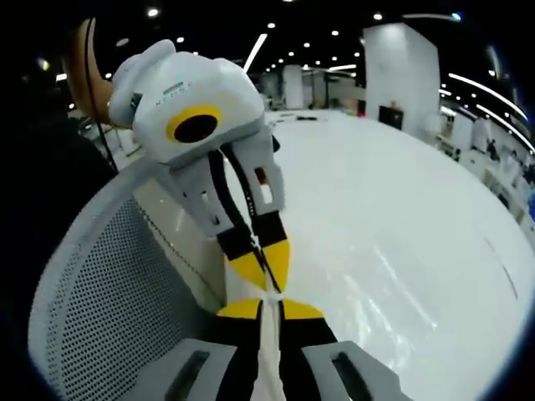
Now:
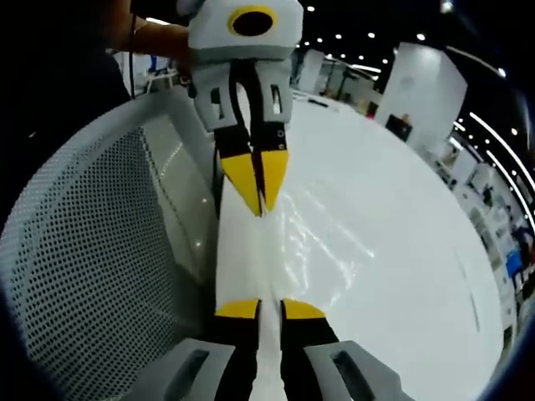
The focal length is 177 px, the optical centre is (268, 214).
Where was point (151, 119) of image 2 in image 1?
[139, 186]
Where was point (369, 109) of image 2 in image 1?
[359, 107]
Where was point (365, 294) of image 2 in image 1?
[385, 309]
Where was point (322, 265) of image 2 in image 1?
[334, 291]
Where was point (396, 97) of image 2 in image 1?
[379, 87]
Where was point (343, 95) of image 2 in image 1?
[330, 102]
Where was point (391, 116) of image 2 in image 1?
[381, 107]
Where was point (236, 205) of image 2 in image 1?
hidden
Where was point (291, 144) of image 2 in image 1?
[286, 170]
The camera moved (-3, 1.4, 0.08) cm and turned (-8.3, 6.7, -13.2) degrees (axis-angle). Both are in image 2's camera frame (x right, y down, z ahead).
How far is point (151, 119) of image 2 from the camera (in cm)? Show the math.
In image 1: (139, 186)
Lens distortion: too large to triangulate
Estimated depth ≈ 15.5 cm
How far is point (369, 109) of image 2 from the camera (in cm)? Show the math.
In image 1: (359, 107)
Lens distortion: too large to triangulate
Estimated depth ≈ 249.7 cm
